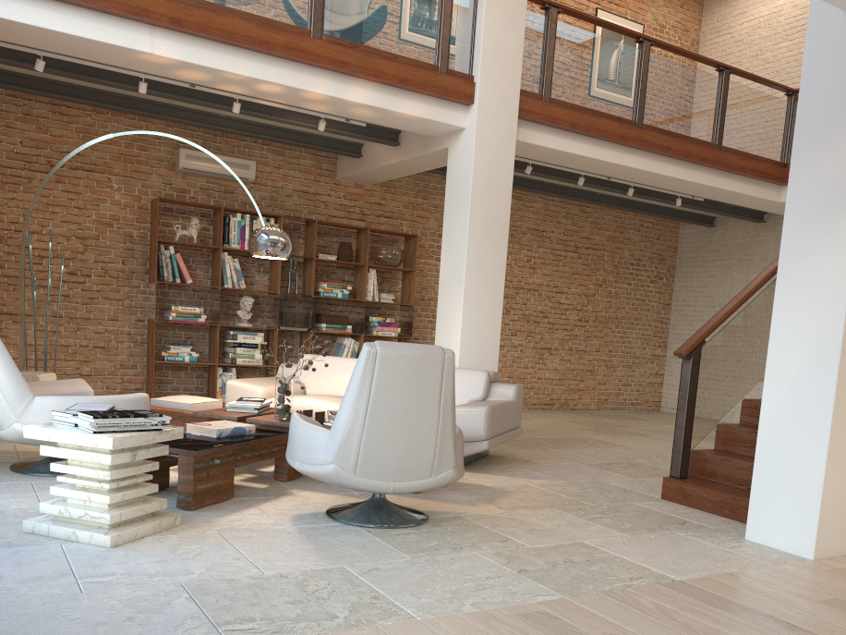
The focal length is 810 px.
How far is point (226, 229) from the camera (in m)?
8.768
